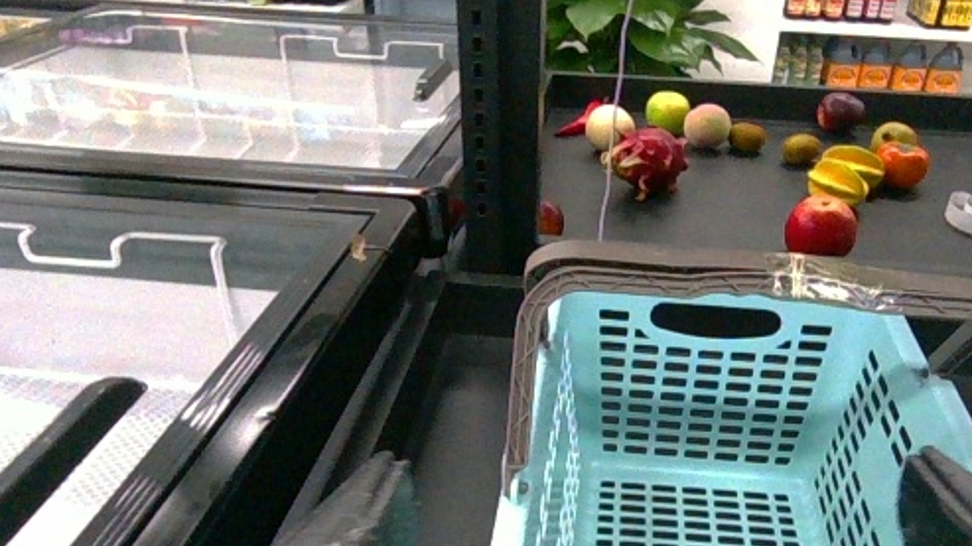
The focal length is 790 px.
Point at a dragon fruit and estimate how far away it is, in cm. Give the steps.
Position in the image: (647, 156)
Edges: (628, 135), (676, 188)
Apparent size = √((676 − 628)² + (188 − 135)²) = 72 px
Actual size ≈ 11.3 cm
Distance = focal length × actual size ÷ apparent size = 790 × 11.3 ÷ 72 = 124.0 cm
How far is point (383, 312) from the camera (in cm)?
77.5
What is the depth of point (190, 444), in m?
0.52
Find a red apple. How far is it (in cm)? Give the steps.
Position in the image: (819, 223)
Edges: (785, 225), (856, 225)
Apparent size = 856 − 785 = 71 px
Actual size ≈ 9.4 cm
Distance = focal length × actual size ÷ apparent size = 790 × 9.4 ÷ 71 = 104.6 cm
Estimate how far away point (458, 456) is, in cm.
74.6
